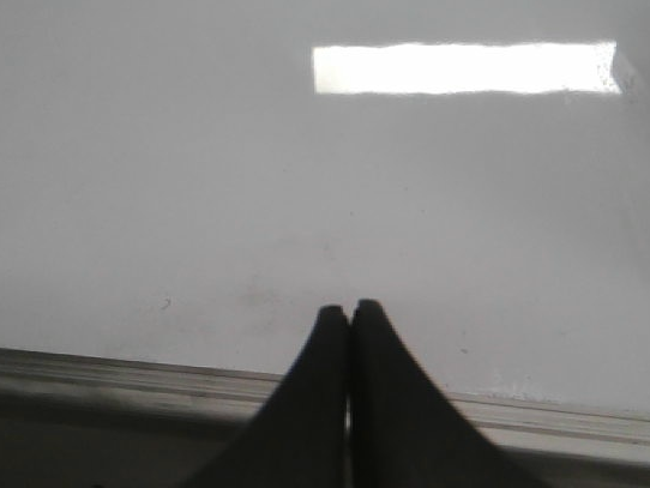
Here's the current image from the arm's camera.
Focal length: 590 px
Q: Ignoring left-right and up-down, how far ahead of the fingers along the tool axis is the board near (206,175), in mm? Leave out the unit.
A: 158
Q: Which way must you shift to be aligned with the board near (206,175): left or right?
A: left
